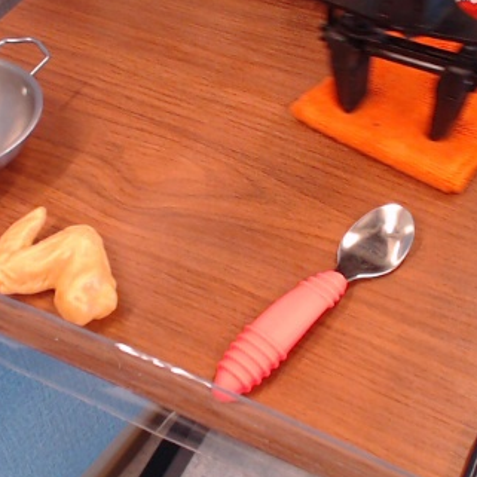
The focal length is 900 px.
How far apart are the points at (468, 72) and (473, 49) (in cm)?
1.3
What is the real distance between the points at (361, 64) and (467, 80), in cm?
6.9
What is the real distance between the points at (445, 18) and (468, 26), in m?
0.014
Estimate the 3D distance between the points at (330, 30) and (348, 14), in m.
0.015
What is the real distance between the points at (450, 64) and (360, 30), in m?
0.060
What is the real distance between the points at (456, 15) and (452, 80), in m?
0.036
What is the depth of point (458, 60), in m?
0.467
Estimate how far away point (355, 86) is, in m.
0.516
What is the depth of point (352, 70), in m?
0.504
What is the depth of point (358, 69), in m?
0.511
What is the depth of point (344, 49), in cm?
49.5
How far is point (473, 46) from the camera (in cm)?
47.1
